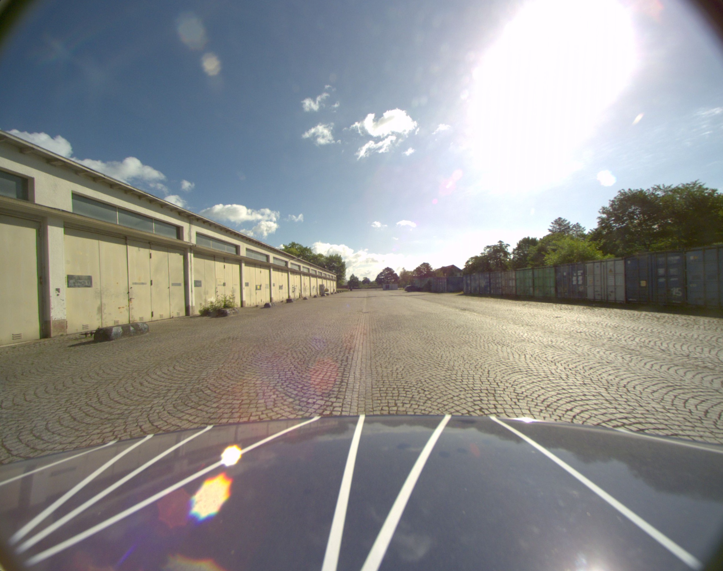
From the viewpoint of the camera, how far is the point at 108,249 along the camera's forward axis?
9715 mm

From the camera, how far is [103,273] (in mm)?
9443

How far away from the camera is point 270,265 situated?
2522cm

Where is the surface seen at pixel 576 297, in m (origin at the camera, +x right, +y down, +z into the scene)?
(14.39, 0.59, 17.14)

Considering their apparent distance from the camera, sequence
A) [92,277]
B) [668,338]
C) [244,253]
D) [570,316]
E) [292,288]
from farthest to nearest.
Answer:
1. [292,288]
2. [244,253]
3. [570,316]
4. [92,277]
5. [668,338]

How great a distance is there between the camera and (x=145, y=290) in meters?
11.2

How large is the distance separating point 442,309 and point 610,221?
35.1m

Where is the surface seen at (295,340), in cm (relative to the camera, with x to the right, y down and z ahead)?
(-211, 164, 798)

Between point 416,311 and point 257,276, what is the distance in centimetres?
1458

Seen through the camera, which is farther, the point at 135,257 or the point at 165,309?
the point at 165,309

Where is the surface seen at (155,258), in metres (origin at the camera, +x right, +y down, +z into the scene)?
(-9.67, -1.42, 11.85)

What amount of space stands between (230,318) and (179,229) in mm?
5407

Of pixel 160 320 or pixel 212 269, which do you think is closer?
pixel 160 320

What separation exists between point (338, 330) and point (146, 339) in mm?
6347

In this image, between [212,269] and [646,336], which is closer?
[646,336]

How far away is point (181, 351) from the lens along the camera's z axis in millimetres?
6765

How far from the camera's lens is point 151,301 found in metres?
11.5

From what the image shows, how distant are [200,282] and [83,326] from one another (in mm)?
6452

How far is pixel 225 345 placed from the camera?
7.37 metres

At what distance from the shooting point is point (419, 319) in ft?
40.5

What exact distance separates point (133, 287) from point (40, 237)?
3.35 m

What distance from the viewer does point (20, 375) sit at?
4.96 meters

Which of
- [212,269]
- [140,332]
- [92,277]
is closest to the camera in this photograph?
[140,332]
